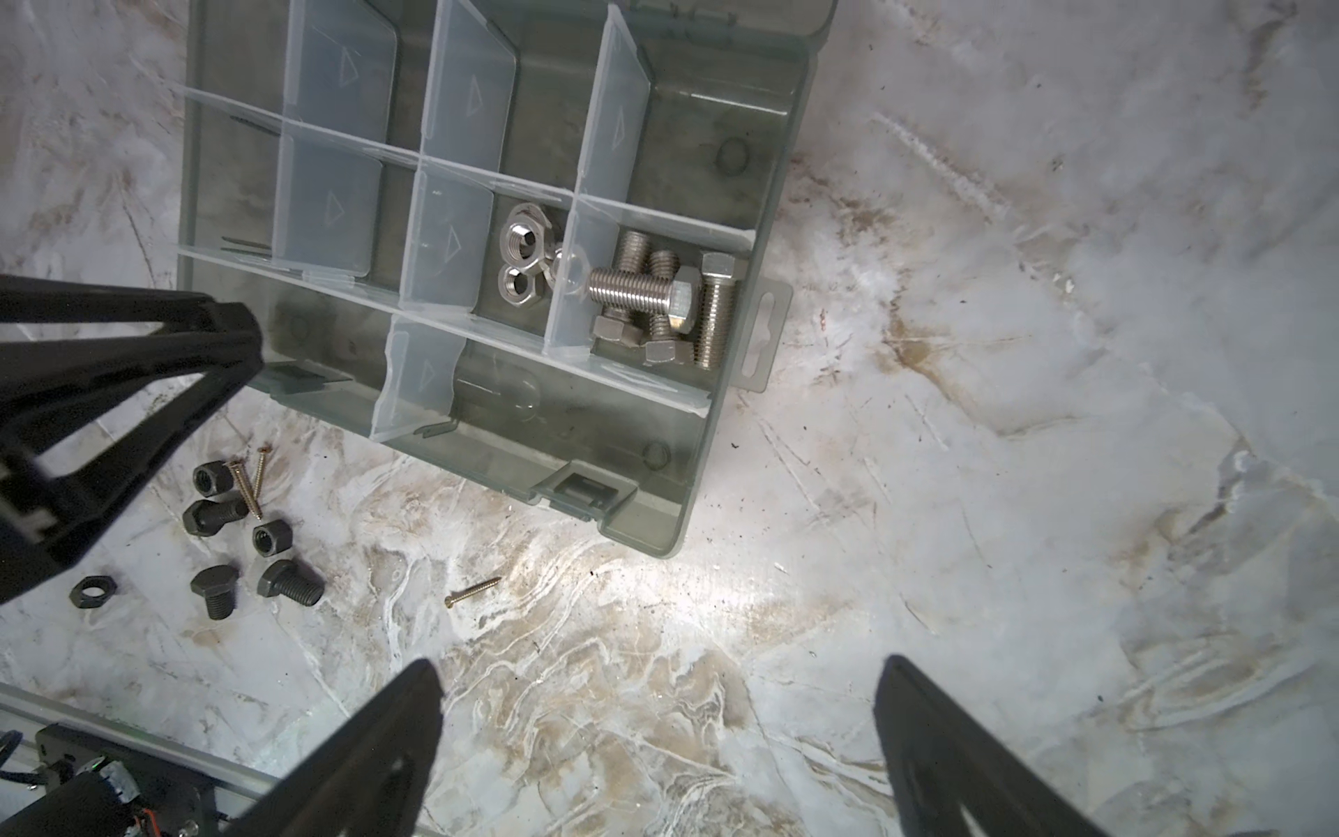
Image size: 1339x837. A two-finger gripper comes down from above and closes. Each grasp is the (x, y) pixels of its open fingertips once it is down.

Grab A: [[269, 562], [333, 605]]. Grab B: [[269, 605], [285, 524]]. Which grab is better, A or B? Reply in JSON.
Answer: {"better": "A", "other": "slips"}

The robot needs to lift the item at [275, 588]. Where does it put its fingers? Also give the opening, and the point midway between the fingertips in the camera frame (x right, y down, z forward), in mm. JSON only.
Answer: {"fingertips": [[285, 616], [303, 535]], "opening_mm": 63, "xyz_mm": [-251, 103, 322]}

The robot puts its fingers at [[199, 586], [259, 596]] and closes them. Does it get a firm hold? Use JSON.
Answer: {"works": true}

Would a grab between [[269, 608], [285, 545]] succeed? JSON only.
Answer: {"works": false, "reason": "misses"}

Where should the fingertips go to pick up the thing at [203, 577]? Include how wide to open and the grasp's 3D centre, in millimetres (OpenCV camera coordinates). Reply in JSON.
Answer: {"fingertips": [[222, 624], [236, 564]], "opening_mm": 51, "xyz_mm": [-314, 121, 340]}

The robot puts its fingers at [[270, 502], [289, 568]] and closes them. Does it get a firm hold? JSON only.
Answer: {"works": false, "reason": "blocked"}

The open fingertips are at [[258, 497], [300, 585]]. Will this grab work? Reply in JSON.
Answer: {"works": false, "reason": "blocked"}

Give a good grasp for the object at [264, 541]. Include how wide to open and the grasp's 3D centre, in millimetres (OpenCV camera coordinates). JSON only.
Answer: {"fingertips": [[248, 550], [312, 531]], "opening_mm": 64, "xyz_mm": [-264, 81, 324]}

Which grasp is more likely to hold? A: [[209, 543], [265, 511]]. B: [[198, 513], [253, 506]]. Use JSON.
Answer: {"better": "B", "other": "slips"}

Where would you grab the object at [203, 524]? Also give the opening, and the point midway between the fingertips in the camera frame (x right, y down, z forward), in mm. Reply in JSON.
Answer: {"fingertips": [[204, 449], [234, 545]], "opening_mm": 67, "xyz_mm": [-311, 54, 330]}

